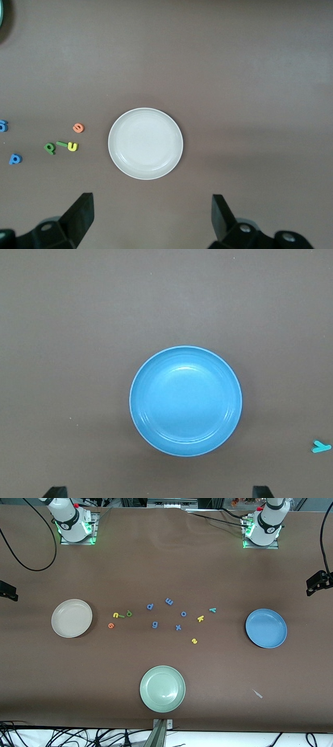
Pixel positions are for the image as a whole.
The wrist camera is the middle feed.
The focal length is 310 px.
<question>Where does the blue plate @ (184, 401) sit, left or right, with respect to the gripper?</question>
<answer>Right.</answer>
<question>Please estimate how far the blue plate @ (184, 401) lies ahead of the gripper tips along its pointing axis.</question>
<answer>0.401 metres.</answer>
